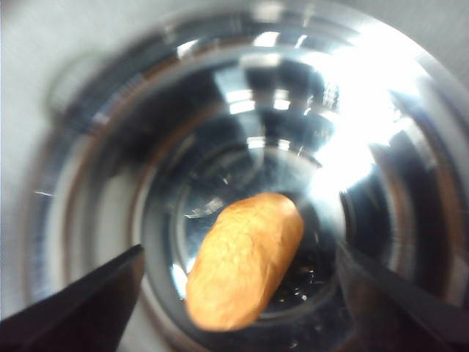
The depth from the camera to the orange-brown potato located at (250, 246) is 17.7 centimetres.
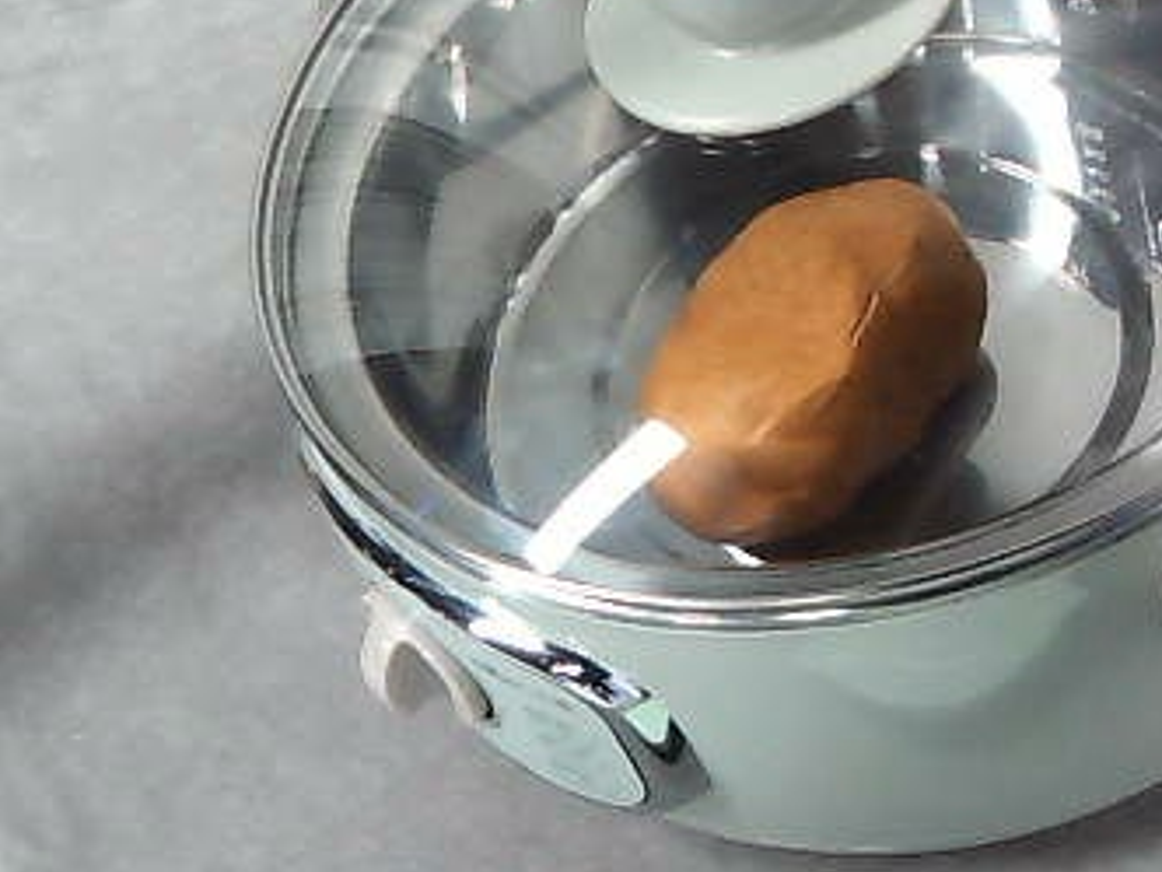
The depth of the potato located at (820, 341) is 33.3 centimetres.
